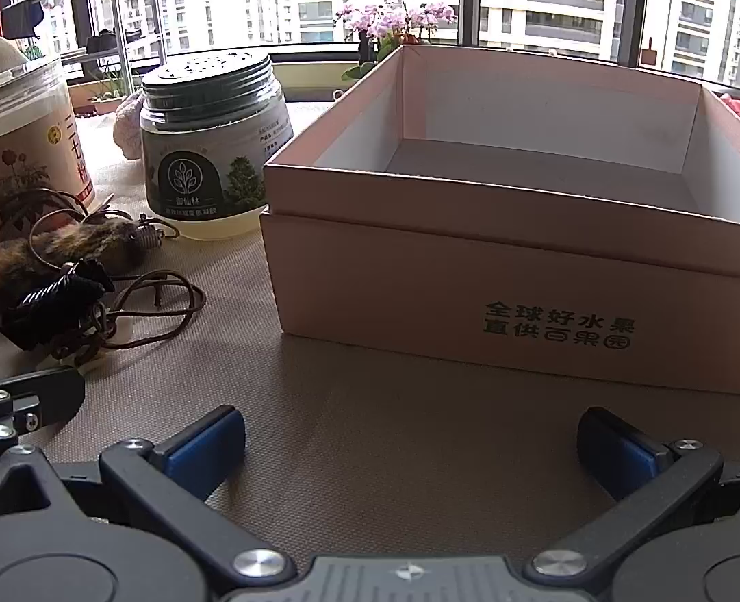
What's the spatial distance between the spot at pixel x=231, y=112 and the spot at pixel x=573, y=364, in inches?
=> around 6.7 inches
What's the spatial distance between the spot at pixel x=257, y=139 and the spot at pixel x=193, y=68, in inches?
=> around 2.0 inches
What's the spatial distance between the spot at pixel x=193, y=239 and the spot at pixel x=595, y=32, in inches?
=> around 81.6 inches
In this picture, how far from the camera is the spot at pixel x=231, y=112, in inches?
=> around 8.1 inches
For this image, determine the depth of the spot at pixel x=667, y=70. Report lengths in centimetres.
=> around 172.0 centimetres
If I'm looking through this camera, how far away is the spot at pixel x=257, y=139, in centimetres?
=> around 21.5 centimetres
